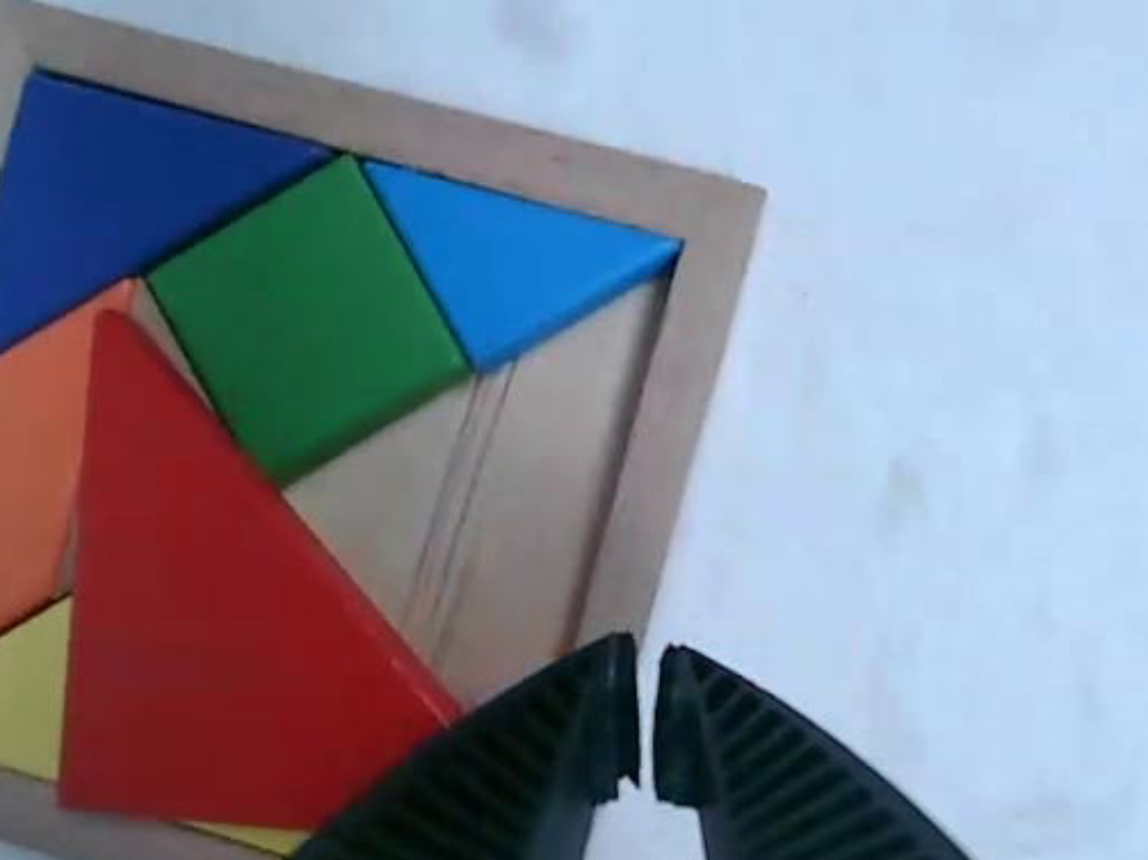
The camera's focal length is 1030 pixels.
Suppose a bug flipped the camera feed horizontally. Would the dark blue triangle located at (112, 179) then show up to the left or right of the green square? Answer: right
Which way does the green square slide in the picture if it's pulled away from the dark blue triangle located at (112, 179), right or left? Answer: right
If the robot grabbed the yellow triangle located at (1, 699) when it meant to grab the red triangle located at (245, 692), did it err to the left or right? Answer: left
